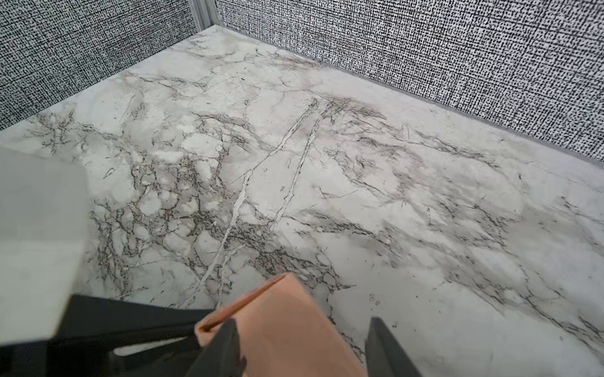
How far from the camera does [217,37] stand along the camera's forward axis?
559 millimetres

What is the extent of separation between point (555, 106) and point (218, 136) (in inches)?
16.81

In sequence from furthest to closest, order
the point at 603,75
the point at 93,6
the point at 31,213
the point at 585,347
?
the point at 93,6 → the point at 603,75 → the point at 585,347 → the point at 31,213

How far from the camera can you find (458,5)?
34.8 centimetres

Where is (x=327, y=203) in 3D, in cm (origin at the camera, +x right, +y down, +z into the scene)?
(2.7, 1.4, 30.7)

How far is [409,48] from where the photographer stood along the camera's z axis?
41.5 centimetres

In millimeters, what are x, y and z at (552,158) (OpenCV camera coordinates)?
(290, -33, 327)

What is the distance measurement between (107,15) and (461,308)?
26.57 inches

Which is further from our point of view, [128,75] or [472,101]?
[128,75]

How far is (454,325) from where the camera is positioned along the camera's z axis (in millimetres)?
231

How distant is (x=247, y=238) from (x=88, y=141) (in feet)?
0.91

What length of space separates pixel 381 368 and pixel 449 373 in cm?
17.7

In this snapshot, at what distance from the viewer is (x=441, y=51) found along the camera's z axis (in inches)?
15.39

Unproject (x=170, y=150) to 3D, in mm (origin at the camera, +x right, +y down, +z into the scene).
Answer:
(-169, -46, 367)

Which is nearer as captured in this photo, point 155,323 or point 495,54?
point 155,323

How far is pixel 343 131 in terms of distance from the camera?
374 millimetres

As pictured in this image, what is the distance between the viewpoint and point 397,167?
33.2cm

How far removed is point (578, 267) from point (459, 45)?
0.28m

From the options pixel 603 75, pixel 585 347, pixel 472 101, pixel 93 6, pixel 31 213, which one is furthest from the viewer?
pixel 93 6

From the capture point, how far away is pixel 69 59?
49.1 cm

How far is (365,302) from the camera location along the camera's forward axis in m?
0.24

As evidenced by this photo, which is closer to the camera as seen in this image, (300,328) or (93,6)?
(300,328)

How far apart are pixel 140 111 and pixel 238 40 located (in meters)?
0.23
